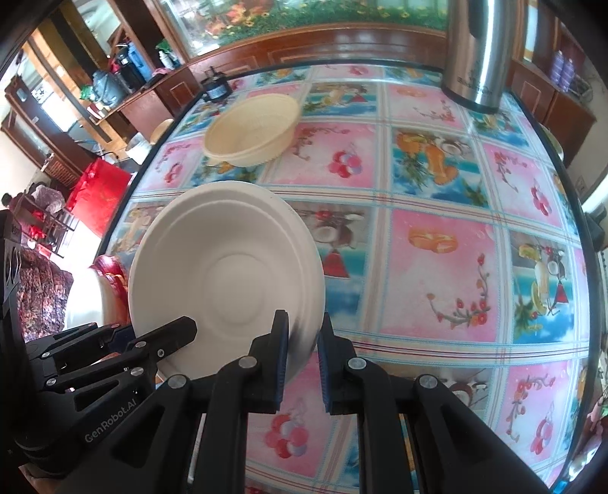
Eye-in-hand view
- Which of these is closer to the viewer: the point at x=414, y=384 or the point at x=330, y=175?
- Going with the point at x=414, y=384.
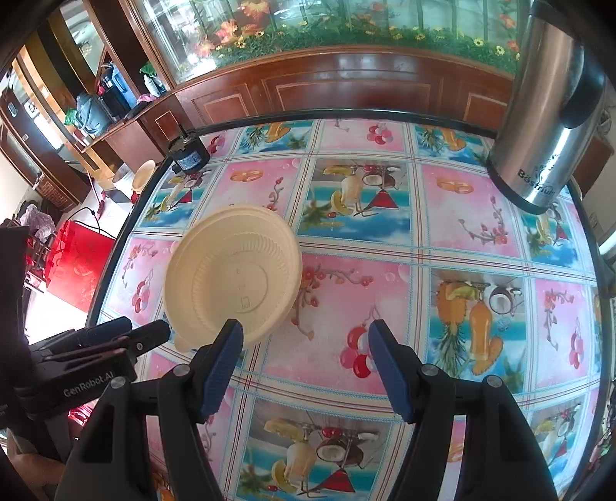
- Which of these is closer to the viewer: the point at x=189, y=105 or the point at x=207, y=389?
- Going with the point at x=207, y=389.
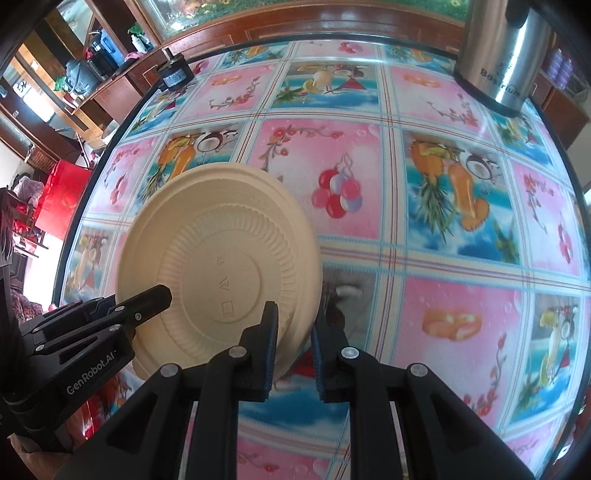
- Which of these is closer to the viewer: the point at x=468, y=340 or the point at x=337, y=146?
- Going with the point at x=468, y=340.
